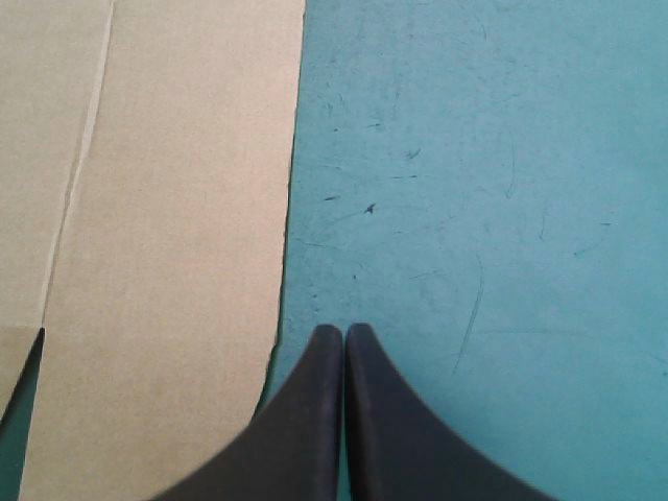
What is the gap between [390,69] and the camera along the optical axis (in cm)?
25.2

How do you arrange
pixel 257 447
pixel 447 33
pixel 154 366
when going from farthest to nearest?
pixel 447 33 > pixel 154 366 > pixel 257 447

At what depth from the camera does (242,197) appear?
23.9 cm

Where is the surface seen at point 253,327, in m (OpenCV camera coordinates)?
(-0.034, 0.043, 0.222)

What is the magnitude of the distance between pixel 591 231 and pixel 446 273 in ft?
0.215

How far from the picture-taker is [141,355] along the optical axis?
0.726 ft

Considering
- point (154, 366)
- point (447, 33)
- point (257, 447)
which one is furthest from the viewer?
point (447, 33)

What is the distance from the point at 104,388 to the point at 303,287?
9.3cm

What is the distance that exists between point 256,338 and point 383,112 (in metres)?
0.120

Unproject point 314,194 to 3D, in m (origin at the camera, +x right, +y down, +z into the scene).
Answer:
(-0.008, -0.015, 0.238)

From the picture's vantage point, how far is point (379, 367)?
96 mm

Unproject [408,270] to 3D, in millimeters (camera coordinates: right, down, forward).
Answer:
(33, 20, 226)

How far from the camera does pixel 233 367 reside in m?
0.218

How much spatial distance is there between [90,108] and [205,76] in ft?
0.191

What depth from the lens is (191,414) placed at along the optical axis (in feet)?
0.701

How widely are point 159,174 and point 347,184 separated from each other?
0.291ft

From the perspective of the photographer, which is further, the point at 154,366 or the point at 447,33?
the point at 447,33

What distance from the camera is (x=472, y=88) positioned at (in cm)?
24.7

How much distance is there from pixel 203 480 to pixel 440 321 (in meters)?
0.168

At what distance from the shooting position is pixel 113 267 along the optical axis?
0.763 ft

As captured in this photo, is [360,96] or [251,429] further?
[360,96]

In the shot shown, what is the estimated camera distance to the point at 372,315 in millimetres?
222

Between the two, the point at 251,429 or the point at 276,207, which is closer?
the point at 251,429
